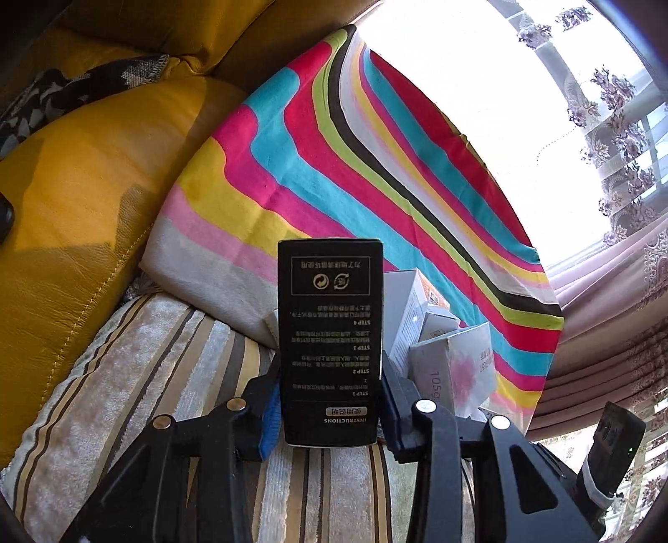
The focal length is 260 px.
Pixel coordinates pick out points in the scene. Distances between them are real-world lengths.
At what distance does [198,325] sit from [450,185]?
64.3cm

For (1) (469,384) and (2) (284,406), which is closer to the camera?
(2) (284,406)

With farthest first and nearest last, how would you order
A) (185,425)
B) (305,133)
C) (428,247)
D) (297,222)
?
(428,247)
(305,133)
(297,222)
(185,425)

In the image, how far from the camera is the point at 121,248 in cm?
12.9

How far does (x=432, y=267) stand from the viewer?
1.198 feet

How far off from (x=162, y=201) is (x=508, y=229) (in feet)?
2.770

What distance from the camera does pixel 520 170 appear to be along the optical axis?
52.8cm

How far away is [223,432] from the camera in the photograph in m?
0.063

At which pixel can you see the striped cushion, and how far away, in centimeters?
[167, 376], 9.7 centimeters

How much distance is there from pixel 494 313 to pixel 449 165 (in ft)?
1.228

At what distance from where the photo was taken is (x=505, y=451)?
0.165 feet

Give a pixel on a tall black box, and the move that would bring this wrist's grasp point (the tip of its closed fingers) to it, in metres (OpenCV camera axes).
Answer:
[330,343], offset (0.001, -0.015, -0.040)

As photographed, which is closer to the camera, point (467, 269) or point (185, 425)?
point (185, 425)

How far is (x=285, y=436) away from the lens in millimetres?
93

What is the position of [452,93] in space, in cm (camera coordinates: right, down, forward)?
(31.3, -49.7, 45.9)

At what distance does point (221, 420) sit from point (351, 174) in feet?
1.110

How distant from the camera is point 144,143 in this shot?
0.140m

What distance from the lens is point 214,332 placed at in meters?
0.145

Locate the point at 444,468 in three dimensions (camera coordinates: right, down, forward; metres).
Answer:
(0.029, 0.045, 0.049)
